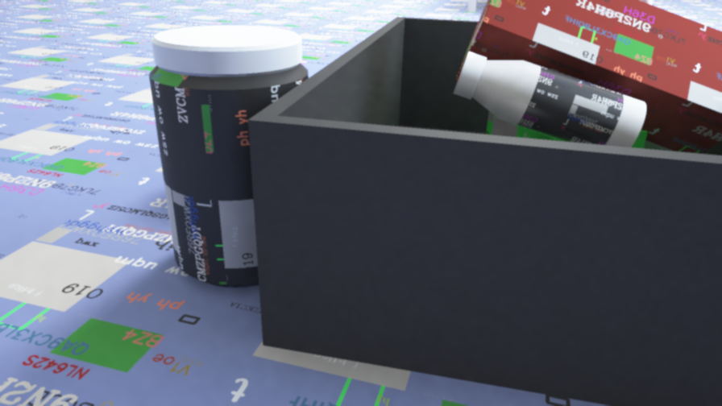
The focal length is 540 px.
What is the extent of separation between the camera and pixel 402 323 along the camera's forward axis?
10.01 inches

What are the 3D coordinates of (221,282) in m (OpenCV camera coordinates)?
(-0.082, 0.046, 0.317)

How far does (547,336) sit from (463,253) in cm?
5.4

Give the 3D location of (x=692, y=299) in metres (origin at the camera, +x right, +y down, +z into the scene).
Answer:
(0.133, 0.039, 0.218)

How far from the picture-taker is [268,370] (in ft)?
0.863

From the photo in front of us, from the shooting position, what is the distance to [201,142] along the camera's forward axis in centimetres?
28.1

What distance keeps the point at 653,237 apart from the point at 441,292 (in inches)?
3.47

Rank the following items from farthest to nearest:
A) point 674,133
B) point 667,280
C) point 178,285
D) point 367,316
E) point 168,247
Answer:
point 674,133 > point 168,247 > point 178,285 > point 367,316 > point 667,280

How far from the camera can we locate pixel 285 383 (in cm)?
25.6

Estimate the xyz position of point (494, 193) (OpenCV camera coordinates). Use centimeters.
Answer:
(5.4, -0.4, 21.8)

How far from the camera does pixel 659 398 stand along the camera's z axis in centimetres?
24.1

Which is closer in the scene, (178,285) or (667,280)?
(667,280)

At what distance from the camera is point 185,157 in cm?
28.8

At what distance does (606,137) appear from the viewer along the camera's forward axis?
35.4 cm

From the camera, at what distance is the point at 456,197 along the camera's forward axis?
222mm

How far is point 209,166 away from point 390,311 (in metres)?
0.121

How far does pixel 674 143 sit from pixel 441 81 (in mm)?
254

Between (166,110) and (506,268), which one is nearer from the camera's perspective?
(506,268)

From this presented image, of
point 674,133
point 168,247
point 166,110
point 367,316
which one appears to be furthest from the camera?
point 674,133

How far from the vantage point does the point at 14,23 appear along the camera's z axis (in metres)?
1.288

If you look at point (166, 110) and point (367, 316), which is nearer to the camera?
point (367, 316)

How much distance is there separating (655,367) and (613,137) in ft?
0.552

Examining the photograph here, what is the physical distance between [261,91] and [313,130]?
66 mm
